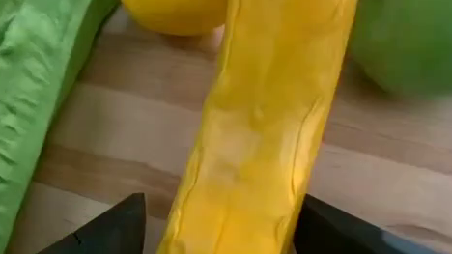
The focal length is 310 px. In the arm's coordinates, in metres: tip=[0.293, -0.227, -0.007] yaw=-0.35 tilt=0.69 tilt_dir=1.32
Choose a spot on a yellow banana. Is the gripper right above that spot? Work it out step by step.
Yellow banana: pixel (265, 142)
Going straight down, the gripper lands at: (222, 203)
Error right in the picture ~ 0.011 m
Error up in the picture ~ 0.011 m
Picture right, in the arm's axes = (cos(yaw), sin(yaw)) = (cos(-0.35), sin(-0.35)) = (0.939, -0.343)
Picture up, in the arm's axes = (-sin(yaw), cos(yaw)) = (0.343, 0.939)
Move = error right * picture right + error up * picture up = 0.011 * (0.939, -0.343) + 0.011 * (0.343, 0.939) = (0.014, 0.007) m
New position = tip + move = (0.293, -0.227) + (0.014, 0.007) = (0.307, -0.220) m
Length of the move = sqrt(0.014**2 + 0.007**2) = 0.016 m
Lined up (within 0.02 m)? 0.016 < 0.02, so yes
